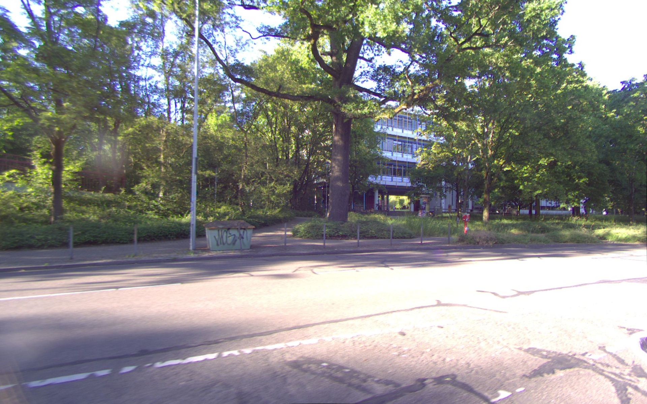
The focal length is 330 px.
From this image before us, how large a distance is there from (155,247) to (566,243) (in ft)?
58.8

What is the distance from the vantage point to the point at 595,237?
58.9 ft

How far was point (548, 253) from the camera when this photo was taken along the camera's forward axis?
37.8ft

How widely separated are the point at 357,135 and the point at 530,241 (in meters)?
18.1

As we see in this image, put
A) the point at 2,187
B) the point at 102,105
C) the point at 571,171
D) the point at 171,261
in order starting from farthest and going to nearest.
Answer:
the point at 571,171 > the point at 2,187 > the point at 102,105 > the point at 171,261

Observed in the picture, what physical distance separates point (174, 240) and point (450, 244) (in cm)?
1139

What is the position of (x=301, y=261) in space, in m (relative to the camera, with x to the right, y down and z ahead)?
(-0.69, 1.51, 9.14)

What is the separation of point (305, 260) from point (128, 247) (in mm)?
6157

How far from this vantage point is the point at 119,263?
867 cm

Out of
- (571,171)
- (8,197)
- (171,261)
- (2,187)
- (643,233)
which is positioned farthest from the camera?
(571,171)

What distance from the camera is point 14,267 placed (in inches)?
319

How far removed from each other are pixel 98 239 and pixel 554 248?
58.1ft

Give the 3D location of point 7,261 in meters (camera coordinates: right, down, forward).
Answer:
(-8.09, 1.38, 8.43)

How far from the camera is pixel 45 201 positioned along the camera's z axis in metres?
14.1

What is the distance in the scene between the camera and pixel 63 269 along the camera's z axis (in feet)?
25.6

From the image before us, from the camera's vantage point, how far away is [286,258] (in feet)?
31.9

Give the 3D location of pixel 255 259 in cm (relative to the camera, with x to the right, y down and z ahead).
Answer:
(-203, 152, 960)

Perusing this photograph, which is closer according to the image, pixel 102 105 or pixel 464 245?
pixel 102 105

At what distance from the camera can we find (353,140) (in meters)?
30.1

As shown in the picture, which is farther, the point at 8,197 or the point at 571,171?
the point at 571,171

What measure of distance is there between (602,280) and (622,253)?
23.1 ft

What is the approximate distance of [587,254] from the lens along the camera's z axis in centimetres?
1130
